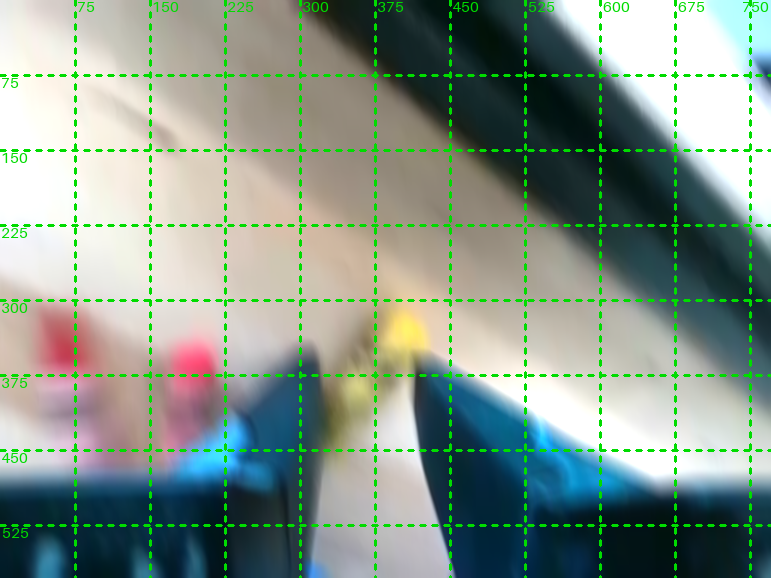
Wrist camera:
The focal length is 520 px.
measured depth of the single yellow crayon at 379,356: 0.109 m
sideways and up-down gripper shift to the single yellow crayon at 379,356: 0.000 m to the right and 0.004 m up
